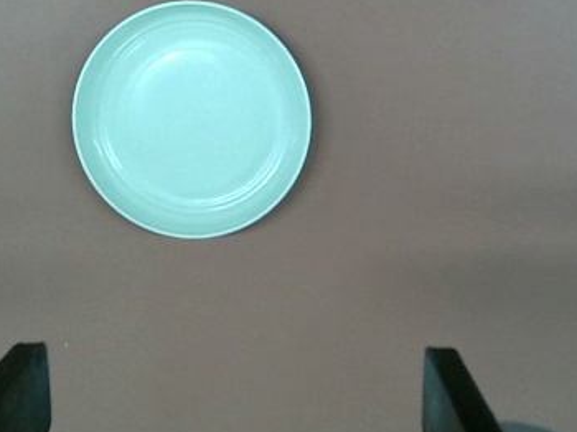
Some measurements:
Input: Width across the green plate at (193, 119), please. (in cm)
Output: 20.0 cm
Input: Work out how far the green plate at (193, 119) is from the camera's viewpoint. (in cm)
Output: The depth is 54.7 cm.
